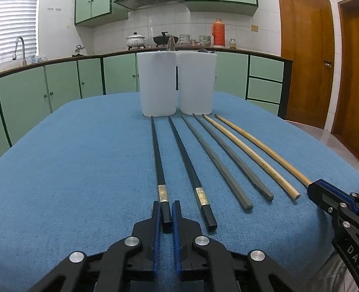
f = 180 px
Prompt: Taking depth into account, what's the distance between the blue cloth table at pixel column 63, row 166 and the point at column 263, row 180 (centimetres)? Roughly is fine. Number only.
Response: 22

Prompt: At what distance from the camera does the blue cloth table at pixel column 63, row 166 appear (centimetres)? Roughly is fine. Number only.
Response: 18

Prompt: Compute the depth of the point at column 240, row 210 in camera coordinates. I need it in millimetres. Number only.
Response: 131

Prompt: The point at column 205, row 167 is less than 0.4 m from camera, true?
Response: yes

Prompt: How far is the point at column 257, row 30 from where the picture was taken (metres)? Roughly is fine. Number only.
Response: 1.76

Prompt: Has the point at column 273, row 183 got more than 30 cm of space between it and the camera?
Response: no

